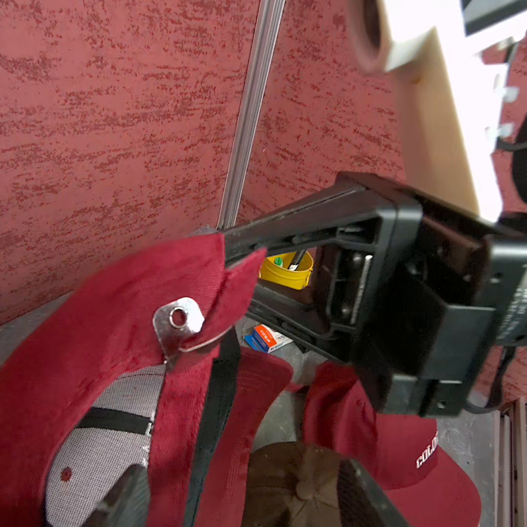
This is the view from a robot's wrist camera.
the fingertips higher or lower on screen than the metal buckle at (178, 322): Lower
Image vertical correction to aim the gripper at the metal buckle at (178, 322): Up
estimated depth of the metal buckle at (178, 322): 0.115 m
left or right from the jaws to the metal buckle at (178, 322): Left
